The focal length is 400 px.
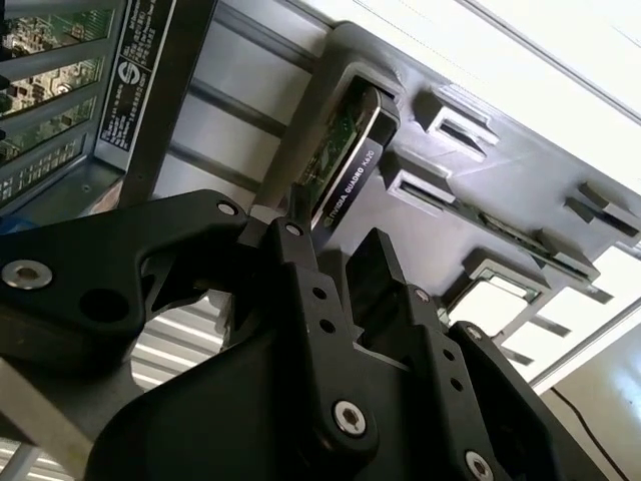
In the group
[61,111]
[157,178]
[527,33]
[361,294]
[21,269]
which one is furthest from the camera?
[157,178]

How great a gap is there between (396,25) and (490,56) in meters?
0.05

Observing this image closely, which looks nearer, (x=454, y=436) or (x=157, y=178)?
(x=454, y=436)

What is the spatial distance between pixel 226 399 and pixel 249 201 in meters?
0.19

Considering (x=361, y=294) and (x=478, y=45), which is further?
(x=478, y=45)

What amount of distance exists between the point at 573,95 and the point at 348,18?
0.13 metres

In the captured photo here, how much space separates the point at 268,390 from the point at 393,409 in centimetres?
2.5

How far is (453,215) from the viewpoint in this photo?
24.4cm

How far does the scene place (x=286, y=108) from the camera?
0.22m

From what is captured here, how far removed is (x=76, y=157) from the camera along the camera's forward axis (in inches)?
7.84

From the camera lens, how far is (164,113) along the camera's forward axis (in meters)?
0.20

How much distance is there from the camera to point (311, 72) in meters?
0.21

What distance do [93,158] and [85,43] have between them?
71 mm

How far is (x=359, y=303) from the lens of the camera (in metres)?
0.14

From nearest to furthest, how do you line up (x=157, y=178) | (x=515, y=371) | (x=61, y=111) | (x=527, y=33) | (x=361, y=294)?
(x=515, y=371) < (x=361, y=294) < (x=61, y=111) < (x=527, y=33) < (x=157, y=178)

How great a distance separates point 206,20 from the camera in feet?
0.59

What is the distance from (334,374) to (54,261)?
0.05m

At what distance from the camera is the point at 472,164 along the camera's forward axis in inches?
8.90

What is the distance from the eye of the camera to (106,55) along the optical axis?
179 mm

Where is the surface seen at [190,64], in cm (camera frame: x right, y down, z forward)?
(-6.2, -8.5, 19.1)

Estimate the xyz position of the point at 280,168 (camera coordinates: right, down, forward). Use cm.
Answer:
(-2.2, -4.1, 23.0)

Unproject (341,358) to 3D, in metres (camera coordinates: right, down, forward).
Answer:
(0.004, 0.022, 0.073)

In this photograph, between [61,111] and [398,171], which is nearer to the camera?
[61,111]
